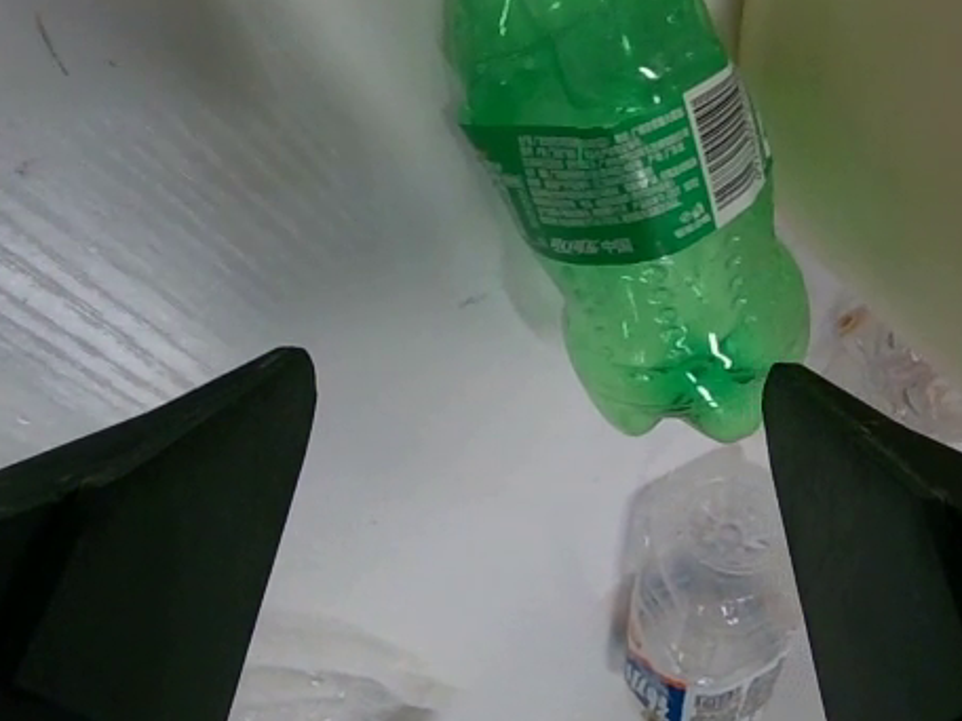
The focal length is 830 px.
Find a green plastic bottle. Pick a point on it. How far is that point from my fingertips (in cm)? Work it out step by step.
Where the fingertips would meet: pixel (533, 370), depth ≈ 14.9 cm
Green plastic bottle: pixel (612, 121), depth ≈ 14.6 cm
Forward = object depth − fingertip depth = 14.6 − 14.9 = -0.3 cm
Right of the fingertips ≈ 1.4 cm
Down from the fingertips ≈ -4.4 cm
Total distance = √(forward² + right² + down²) = √((-0.3)² + 1.4² + (-4.4)²) = 4.6 cm
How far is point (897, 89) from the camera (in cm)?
17.1
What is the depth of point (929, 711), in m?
0.081
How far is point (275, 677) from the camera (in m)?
0.281
